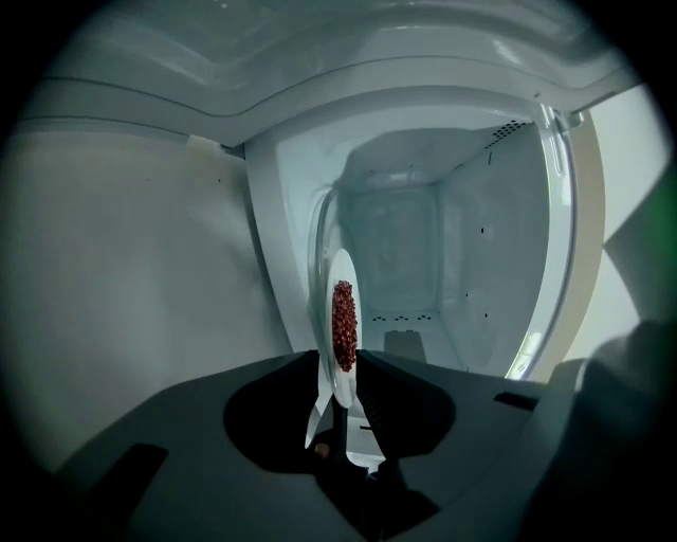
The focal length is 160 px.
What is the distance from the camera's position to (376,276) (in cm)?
34.7

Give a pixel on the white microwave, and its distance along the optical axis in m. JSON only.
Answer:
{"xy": [423, 265], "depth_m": 0.317}

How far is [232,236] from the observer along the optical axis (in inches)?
4.29

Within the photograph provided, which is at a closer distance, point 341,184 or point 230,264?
point 230,264

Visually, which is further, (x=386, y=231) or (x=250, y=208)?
(x=386, y=231)

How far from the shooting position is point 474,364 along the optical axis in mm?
171

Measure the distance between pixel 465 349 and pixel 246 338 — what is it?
30.0 centimetres

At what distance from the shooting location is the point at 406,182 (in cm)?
26.4

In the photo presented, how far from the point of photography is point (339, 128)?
8.0 centimetres

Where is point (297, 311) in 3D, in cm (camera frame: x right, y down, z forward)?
(-3.5, 3.4, 13.1)

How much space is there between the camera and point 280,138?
0.084 m

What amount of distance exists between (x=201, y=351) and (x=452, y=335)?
0.351 m

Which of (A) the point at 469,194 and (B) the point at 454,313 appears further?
(B) the point at 454,313

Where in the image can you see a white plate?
(346, 381)

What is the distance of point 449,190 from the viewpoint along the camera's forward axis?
8.59 inches

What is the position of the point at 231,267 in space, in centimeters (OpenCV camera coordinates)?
(-8.2, -0.4, 10.8)

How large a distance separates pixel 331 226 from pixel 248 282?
0.343 ft

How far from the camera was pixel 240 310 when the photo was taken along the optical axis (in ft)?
0.373

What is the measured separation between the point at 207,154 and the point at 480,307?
13.67 inches
